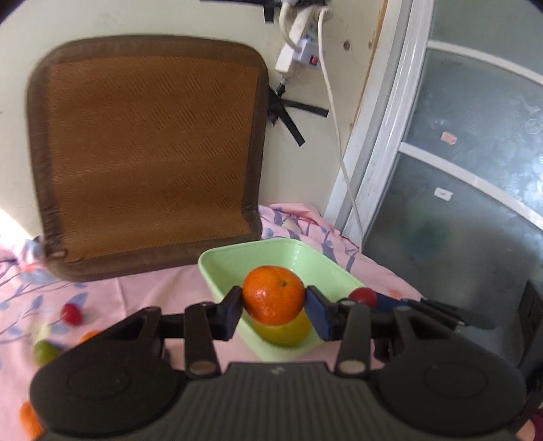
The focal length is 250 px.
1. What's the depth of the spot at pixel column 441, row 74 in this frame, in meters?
Approximately 0.390 meters.
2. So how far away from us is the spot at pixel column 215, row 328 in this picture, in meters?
Approximately 0.100 meters.
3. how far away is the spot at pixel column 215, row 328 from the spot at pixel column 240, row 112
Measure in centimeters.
Approximately 36.1 centimeters.
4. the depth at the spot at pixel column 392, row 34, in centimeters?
Approximately 43.4 centimeters.
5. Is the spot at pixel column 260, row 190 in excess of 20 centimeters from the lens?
Yes.
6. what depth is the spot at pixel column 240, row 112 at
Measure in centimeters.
Approximately 37.2 centimeters.
